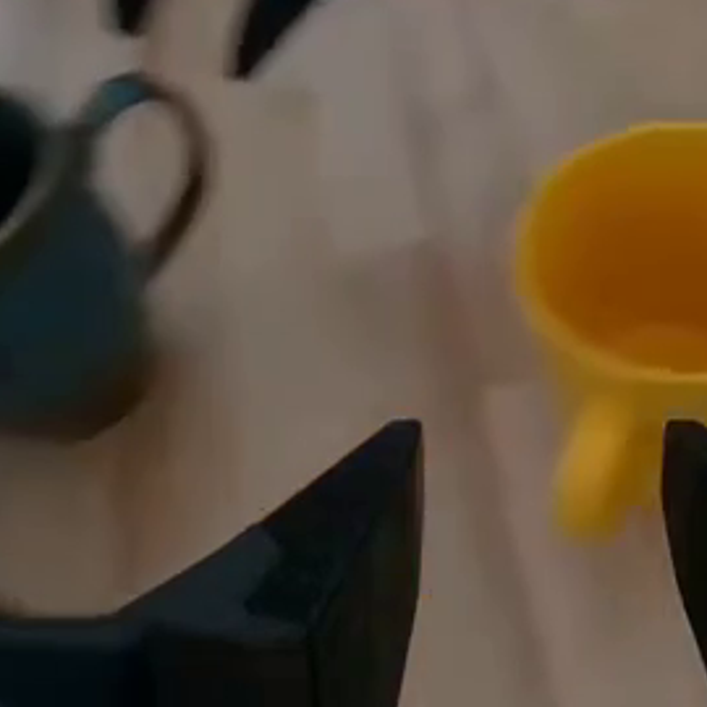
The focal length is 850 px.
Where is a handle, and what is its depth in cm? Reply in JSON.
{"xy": [593, 485], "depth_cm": 20.6}
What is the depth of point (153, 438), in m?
0.322
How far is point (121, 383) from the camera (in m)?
0.317
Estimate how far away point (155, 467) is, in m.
0.315
